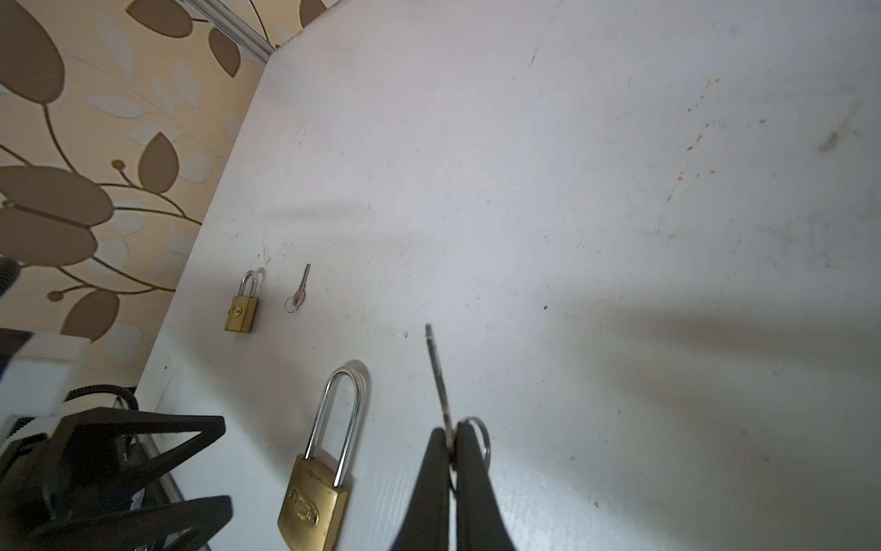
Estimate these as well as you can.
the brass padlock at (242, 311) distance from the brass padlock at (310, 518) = 24.0 cm
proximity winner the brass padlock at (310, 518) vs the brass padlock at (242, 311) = The brass padlock at (310, 518)
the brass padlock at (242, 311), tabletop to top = 1.7 cm
